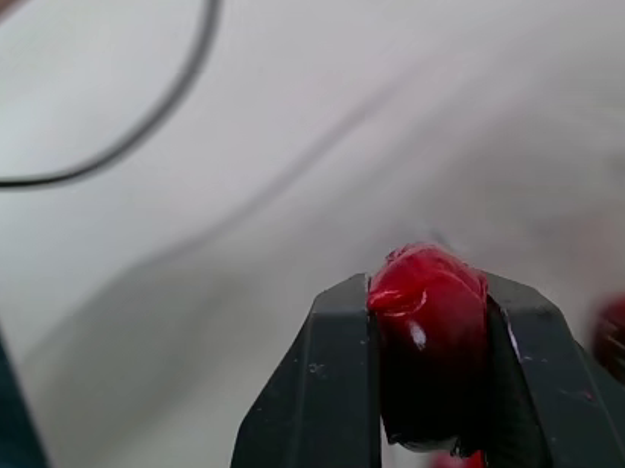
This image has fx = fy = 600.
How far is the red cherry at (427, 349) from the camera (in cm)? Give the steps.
True span ~ 2.8 cm
Edges: (427, 245), (427, 450)
Span in pixels = 450 - 245 = 205 px
Depth = focal length * true span / span in pixels = 600 * 2.8 / 205 = 8.2 cm
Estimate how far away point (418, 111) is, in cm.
28.8
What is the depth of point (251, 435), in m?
0.06
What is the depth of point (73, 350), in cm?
28.9
